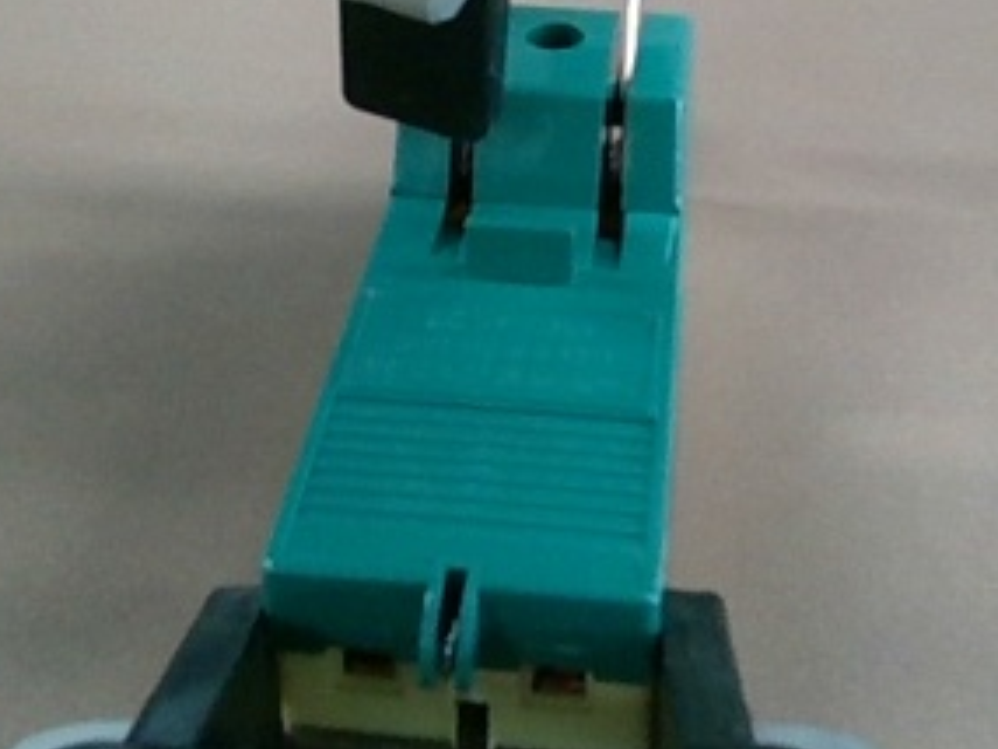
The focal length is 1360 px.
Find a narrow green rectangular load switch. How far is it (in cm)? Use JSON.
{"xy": [467, 554], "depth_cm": 14.6}
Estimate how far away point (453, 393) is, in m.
0.165
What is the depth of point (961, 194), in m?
0.257
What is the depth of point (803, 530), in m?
0.188
